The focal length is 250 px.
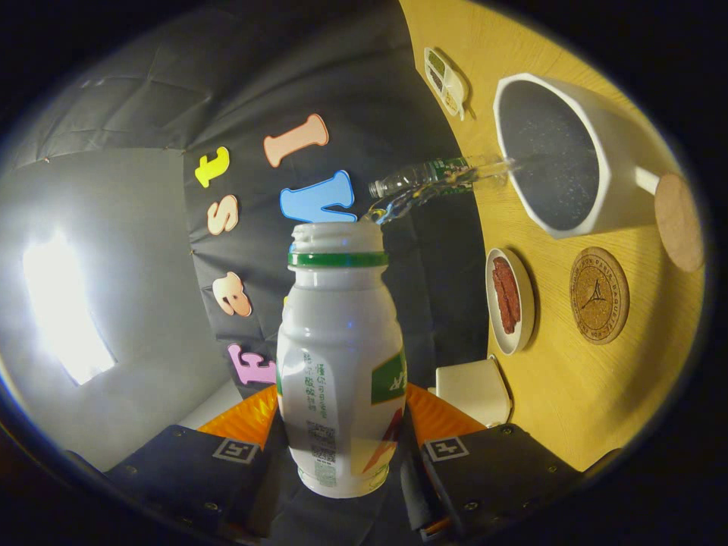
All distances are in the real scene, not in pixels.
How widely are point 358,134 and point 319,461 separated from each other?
0.942 m

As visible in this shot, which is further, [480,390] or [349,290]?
[480,390]

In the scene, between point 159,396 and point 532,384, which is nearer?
point 532,384

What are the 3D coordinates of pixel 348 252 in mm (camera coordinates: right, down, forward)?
(-5, -8, 79)

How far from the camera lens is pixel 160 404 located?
0.988m

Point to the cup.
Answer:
(620, 170)

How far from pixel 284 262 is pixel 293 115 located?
2.286 ft

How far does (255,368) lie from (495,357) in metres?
1.036

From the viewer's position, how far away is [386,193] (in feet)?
1.109

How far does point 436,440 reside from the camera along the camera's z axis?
62 millimetres

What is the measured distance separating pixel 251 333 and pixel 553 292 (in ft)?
3.602

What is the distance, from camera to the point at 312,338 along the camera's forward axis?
7.7 centimetres

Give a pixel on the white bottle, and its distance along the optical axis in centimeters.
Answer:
(340, 357), 7.5 centimeters

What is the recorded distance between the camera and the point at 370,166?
0.770m

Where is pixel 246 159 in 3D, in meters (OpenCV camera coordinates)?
(-0.504, -0.580, 0.897)

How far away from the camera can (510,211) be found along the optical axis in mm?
290

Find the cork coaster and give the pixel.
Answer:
(598,296)

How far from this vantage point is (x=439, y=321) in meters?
0.709

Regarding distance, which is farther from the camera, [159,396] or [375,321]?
[159,396]

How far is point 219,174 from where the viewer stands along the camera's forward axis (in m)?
0.947
